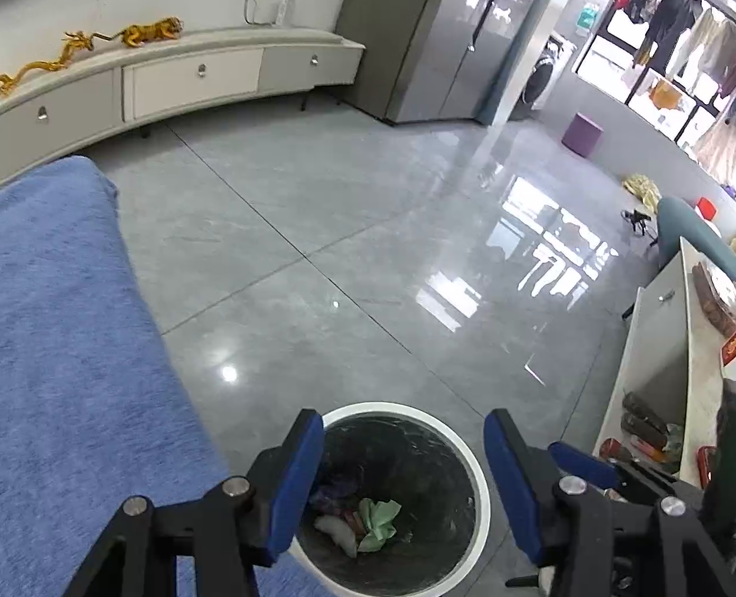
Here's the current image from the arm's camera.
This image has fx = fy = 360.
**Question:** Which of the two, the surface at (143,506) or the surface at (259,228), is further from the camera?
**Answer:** surface at (259,228)

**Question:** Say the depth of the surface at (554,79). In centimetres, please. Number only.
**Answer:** 270.5

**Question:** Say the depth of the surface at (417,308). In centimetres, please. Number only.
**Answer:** 93.6

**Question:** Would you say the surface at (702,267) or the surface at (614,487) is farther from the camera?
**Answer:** surface at (702,267)

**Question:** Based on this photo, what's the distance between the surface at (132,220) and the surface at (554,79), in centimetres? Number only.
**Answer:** 361.3

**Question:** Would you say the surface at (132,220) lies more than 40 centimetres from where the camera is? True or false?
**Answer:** True.

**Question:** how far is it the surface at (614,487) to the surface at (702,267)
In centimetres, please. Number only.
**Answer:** 84.6

